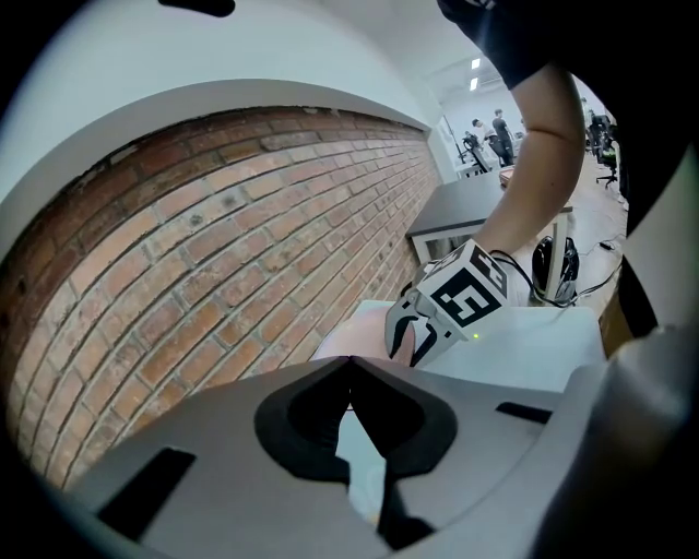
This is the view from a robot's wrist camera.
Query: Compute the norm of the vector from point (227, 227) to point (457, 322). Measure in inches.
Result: Looks like 18.1 inches.
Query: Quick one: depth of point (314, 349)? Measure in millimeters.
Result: That's 466 millimeters.
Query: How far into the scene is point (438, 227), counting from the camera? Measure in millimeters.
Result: The depth is 840 millimeters.
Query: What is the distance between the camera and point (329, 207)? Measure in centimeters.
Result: Point (329, 207) sits about 54.9 centimeters away.
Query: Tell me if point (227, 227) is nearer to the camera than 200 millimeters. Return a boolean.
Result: false
